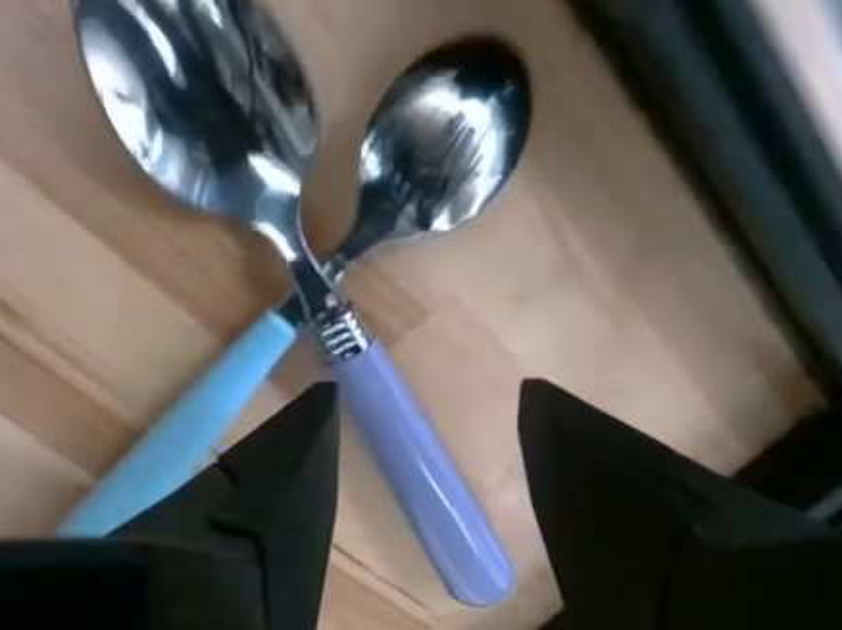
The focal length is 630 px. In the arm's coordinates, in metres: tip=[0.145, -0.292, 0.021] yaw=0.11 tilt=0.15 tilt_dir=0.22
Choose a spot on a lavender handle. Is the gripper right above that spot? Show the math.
Lavender handle: pixel (412, 463)
Going straight down, the gripper lands at: (403, 341)
Offset right in the image ~ 0.001 m
Offset up in the image ~ -0.027 m
Image right, in the arm's axes = (cos(yaw), sin(yaw)) = (cos(0.11), sin(0.11)) = (0.994, 0.110)
Image up, in the arm's axes = (-sin(yaw), cos(yaw)) = (-0.110, 0.994)
Move = offset right * image right + offset up * image up = 0.001 * (0.994, 0.110) + (-0.027) * (-0.110, 0.994) = (0.004, -0.027) m
New position = tip + move = (0.145, -0.292) + (0.004, -0.027) = (0.149, -0.319) m
Length of the move = sqrt(0.004**2 + (-0.027)**2) = 0.027 m
Lined up (within 0.02 m)? 0.027 >= 0.02, so no
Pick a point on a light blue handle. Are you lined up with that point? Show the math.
Light blue handle: pixel (198, 413)
Going straight down, the gripper lands at: (403, 341)
Offset right in the image ~ -0.045 m
Offset up in the image ~ -0.012 m
Image right, in the arm's axes = (cos(yaw), sin(yaw)) = (cos(0.11), sin(0.11)) = (0.994, 0.110)
Image up, in the arm's axes = (-sin(yaw), cos(yaw)) = (-0.110, 0.994)
Move = offset right * image right + offset up * image up = -0.045 * (0.994, 0.110) + (-0.012) * (-0.110, 0.994) = (-0.043, -0.017) m
New position = tip + move = (0.145, -0.292) + (-0.043, -0.017) = (0.102, -0.309) m
Length of the move = sqrt((-0.043)**2 + (-0.017)**2) = 0.046 m
Lined up (within 0.02 m)? 0.046 >= 0.02, so no
